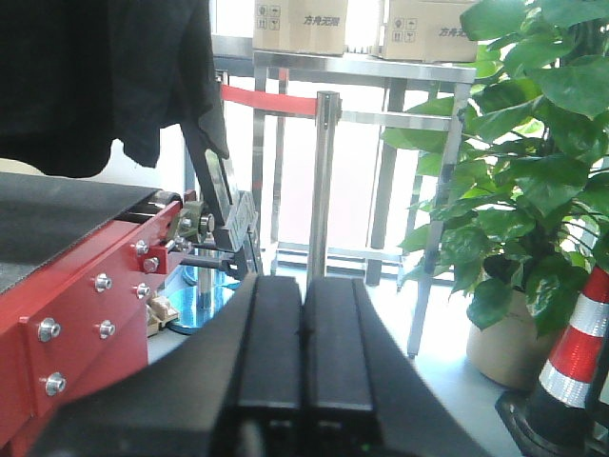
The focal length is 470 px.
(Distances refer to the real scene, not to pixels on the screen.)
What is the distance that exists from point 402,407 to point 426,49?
4.544ft

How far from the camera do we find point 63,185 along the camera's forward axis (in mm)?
640

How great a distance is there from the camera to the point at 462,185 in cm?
138.2

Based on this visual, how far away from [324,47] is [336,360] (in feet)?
4.393

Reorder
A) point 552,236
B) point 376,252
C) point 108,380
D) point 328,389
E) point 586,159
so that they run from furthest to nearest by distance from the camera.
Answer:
point 376,252 → point 552,236 → point 586,159 → point 108,380 → point 328,389

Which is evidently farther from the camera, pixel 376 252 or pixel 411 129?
pixel 376 252

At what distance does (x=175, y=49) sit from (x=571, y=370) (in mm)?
1184

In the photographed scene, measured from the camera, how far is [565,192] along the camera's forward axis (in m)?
1.081

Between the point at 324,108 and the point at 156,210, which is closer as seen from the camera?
the point at 156,210

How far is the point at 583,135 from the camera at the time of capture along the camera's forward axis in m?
1.066

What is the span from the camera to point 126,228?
52.5 centimetres

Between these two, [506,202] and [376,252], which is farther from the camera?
[376,252]

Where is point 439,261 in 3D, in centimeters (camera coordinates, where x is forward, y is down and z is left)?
(141.9, 16.9, -43.7)

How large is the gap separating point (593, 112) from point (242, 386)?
3.538 feet

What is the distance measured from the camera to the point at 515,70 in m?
1.126

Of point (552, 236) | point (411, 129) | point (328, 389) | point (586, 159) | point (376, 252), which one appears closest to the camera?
point (328, 389)

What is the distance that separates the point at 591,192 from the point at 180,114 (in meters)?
0.974

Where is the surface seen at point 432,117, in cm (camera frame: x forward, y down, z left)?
(132.0, -24.8, -38.7)

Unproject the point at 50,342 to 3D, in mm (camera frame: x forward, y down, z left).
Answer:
(367, 107, 191)

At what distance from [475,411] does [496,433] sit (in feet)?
0.291

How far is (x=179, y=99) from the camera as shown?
1.868 ft

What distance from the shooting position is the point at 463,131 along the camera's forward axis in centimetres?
131.9

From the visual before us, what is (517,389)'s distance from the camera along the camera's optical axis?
1.458 meters
